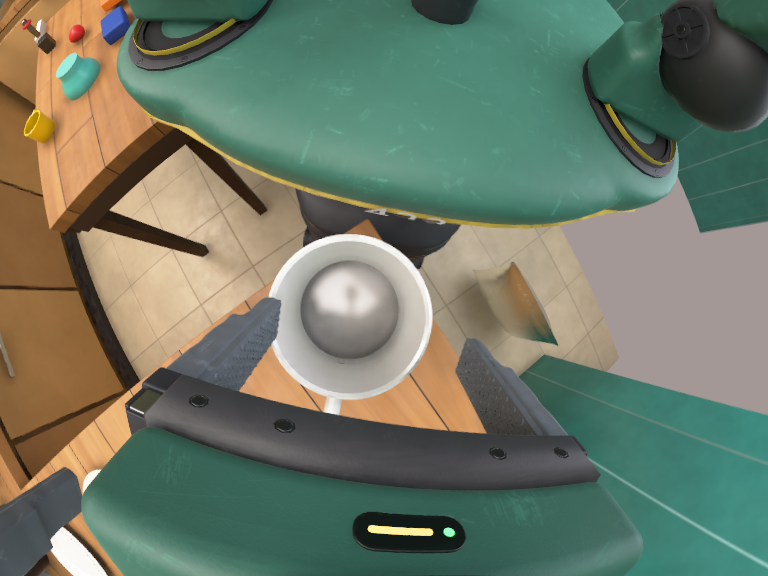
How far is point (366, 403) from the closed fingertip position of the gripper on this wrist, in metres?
0.264

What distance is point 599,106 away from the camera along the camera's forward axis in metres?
0.190

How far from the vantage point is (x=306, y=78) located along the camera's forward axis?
167 millimetres

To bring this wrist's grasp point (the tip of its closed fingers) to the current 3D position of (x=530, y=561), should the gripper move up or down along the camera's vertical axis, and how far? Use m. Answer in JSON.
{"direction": "down", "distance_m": 0.016}

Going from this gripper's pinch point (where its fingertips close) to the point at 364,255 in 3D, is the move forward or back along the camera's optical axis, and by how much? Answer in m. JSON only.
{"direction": "forward", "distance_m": 0.055}

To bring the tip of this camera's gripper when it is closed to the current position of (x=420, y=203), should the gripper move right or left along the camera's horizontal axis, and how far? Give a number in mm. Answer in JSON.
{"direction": "right", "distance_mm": 30}

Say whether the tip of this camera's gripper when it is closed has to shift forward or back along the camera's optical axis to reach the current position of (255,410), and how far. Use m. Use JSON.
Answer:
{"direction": "back", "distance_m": 0.120}

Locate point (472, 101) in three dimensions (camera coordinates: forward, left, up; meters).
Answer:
(0.179, -0.058, 0.123)

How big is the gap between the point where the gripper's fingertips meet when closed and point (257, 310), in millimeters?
68

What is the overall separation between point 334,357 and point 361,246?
0.117 metres

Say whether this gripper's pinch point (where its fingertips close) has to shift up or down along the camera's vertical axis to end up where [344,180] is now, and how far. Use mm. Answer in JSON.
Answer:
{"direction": "up", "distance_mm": 94}

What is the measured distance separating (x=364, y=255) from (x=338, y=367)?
0.295ft

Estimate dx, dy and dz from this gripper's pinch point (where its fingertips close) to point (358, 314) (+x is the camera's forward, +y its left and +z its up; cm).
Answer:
(9.6, 1.5, 0.6)

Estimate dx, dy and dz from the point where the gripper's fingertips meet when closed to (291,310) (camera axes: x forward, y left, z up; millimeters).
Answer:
(52, 64, 12)

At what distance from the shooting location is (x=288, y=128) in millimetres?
168

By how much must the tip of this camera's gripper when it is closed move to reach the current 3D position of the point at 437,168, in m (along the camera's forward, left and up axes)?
(-0.005, -0.039, 0.101)

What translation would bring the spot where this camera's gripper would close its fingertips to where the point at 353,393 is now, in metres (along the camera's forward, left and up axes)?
(0.001, 0.011, -0.034)

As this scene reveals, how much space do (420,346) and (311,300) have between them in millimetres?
124

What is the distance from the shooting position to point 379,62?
0.172 metres

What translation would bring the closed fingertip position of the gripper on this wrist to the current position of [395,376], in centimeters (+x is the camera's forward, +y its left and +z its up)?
(0.7, -1.4, -2.5)
